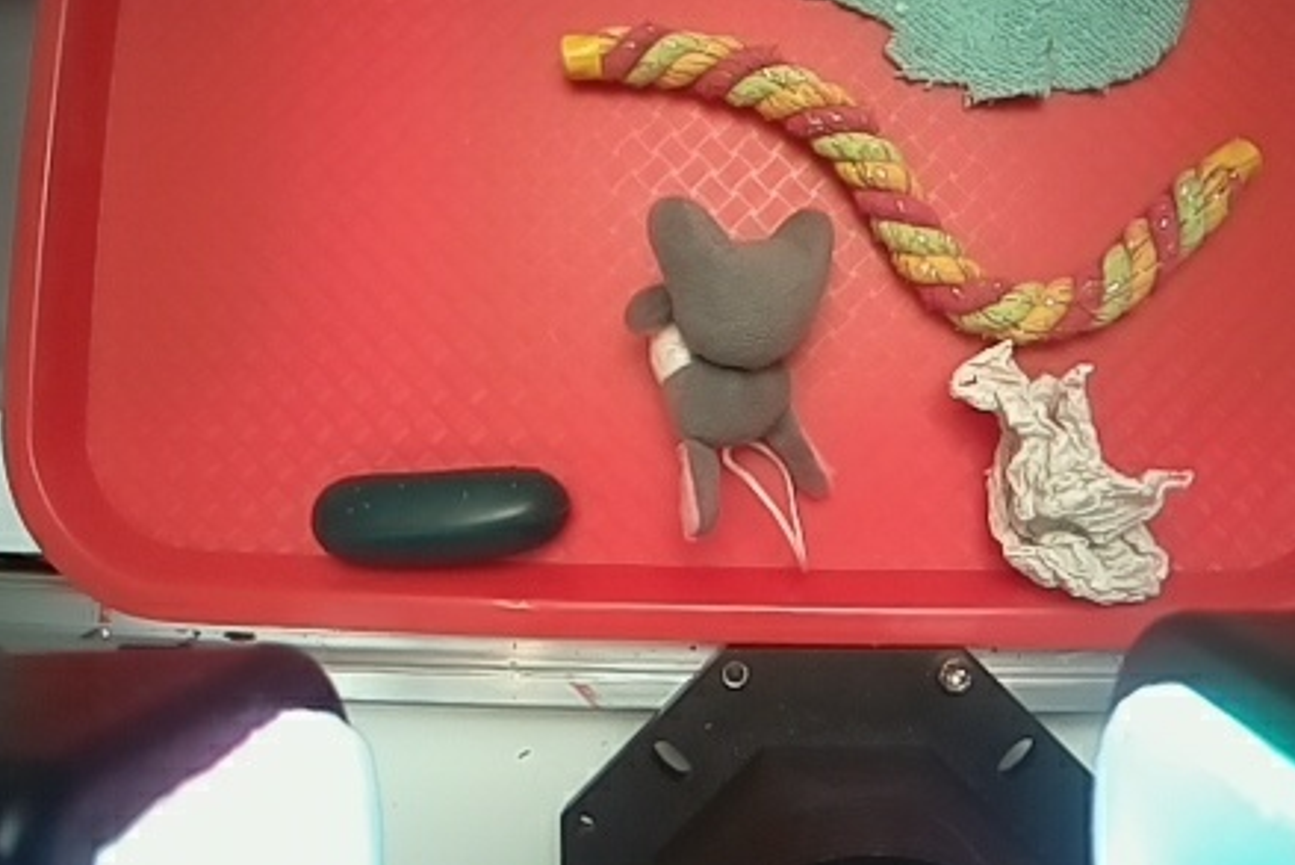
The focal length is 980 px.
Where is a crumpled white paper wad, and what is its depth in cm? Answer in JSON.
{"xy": [1075, 476], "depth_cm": 24.8}
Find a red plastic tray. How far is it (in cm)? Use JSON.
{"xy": [255, 81], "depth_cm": 29.3}
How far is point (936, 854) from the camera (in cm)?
19.1
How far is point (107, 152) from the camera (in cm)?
29.4
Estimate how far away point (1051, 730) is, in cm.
26.8
